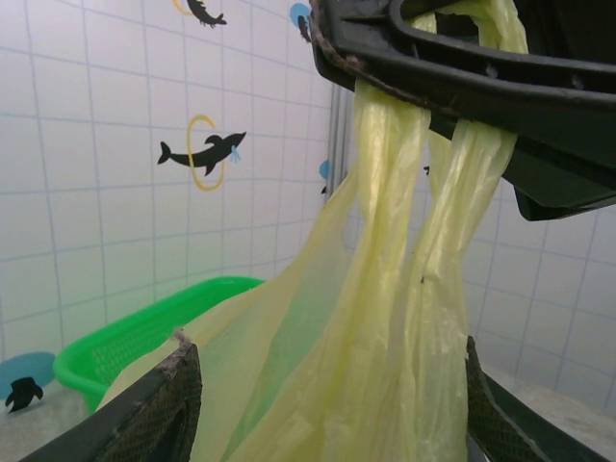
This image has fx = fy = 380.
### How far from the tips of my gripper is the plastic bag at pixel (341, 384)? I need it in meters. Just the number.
0.015

